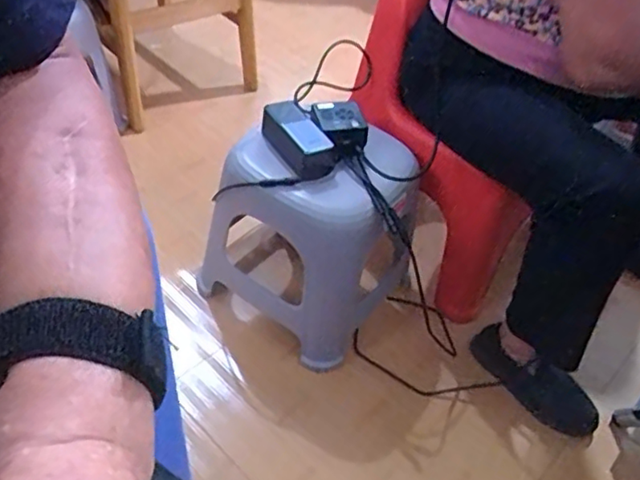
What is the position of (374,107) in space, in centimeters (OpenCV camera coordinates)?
(9.7, -23.4, 108.5)

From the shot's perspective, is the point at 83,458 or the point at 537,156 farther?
the point at 537,156

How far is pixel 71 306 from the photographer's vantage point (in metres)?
0.203

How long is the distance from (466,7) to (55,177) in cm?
75.6

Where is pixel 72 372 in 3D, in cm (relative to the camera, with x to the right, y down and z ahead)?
(-7.7, 4.1, 19.0)

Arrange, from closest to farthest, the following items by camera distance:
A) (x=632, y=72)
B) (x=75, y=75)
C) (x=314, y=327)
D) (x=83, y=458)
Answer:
(x=83, y=458) < (x=75, y=75) < (x=632, y=72) < (x=314, y=327)

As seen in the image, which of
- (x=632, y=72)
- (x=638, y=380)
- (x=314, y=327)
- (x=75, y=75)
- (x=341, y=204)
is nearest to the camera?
(x=75, y=75)

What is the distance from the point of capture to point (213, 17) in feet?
5.064

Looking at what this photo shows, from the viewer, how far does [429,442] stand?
0.968 metres

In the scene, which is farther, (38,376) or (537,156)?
(537,156)

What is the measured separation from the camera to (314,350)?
100.7 cm

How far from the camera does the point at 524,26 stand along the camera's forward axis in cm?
84.3

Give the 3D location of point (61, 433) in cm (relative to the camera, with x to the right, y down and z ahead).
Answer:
(-7.5, 5.7, 17.8)

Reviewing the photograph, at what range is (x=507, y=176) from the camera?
1026 millimetres

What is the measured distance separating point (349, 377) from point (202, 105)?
848 millimetres

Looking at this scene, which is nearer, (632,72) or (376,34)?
(632,72)

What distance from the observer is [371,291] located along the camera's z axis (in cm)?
118.4

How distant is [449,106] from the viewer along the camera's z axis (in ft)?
3.252

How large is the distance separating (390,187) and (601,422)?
21.88 inches

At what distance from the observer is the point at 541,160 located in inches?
39.70

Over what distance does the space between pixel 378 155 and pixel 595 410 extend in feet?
1.846

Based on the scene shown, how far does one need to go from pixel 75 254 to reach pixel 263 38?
4.978 ft

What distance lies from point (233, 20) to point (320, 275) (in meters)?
0.844
